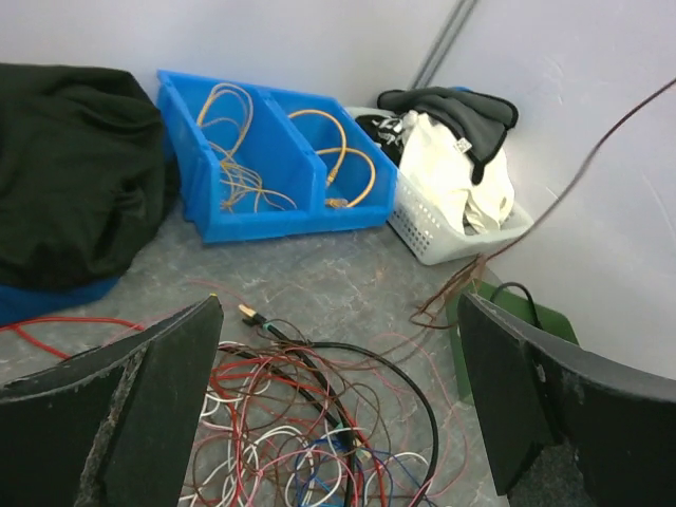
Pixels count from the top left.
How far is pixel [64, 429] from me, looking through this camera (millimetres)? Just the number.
67

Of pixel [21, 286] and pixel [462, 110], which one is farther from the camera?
pixel [462, 110]

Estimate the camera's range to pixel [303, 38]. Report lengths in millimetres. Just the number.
666

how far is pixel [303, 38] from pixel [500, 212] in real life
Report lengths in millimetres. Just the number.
450

